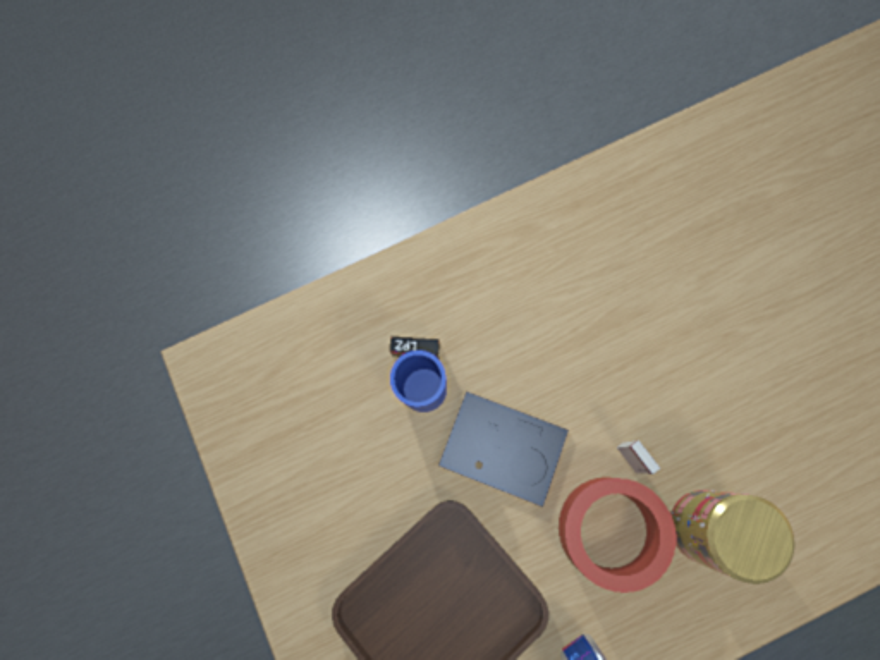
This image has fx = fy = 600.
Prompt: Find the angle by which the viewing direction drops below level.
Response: 77 degrees

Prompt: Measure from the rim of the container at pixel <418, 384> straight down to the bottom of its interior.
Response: 0.09 m

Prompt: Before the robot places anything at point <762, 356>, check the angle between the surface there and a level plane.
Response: 0 degrees

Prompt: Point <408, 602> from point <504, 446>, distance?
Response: 0.19 m

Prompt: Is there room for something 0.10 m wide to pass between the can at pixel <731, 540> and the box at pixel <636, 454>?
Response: nope

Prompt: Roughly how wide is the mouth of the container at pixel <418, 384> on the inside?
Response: 0.05 m

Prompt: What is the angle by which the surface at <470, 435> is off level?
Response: 0 degrees

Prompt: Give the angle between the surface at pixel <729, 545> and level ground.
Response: 0 degrees

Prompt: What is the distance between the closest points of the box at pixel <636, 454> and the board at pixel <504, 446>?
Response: 0.05 m

